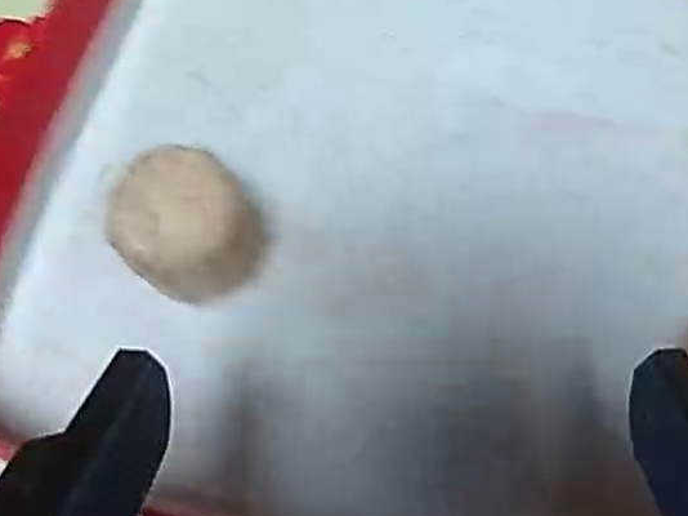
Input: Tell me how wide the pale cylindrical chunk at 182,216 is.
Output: Close to 0.034 m.
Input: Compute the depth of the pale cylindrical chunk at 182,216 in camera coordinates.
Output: Looks like 0.151 m.
